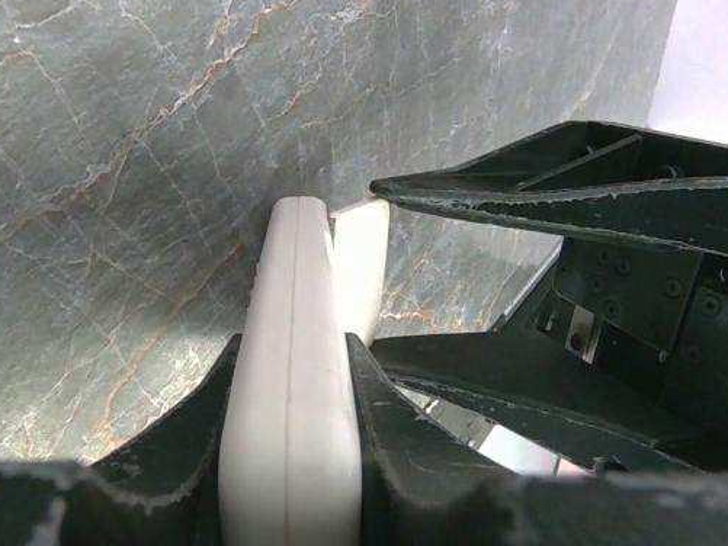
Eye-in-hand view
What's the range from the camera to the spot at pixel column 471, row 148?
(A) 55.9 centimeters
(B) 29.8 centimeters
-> B
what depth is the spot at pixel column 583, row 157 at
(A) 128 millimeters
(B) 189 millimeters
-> B
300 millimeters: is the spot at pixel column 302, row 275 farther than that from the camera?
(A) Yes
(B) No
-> B
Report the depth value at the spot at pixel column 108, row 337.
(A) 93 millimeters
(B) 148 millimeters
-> B
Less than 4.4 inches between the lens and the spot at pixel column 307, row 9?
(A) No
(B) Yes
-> A
